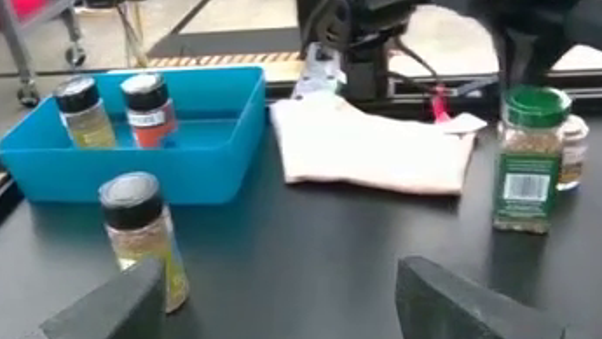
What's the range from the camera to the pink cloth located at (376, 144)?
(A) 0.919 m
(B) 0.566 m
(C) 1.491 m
(B)
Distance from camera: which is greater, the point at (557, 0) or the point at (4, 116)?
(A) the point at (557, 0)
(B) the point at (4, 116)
(B)
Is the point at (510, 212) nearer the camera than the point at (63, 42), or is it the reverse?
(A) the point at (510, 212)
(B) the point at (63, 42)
(A)
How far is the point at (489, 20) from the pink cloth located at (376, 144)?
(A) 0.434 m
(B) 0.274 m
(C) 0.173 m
(C)
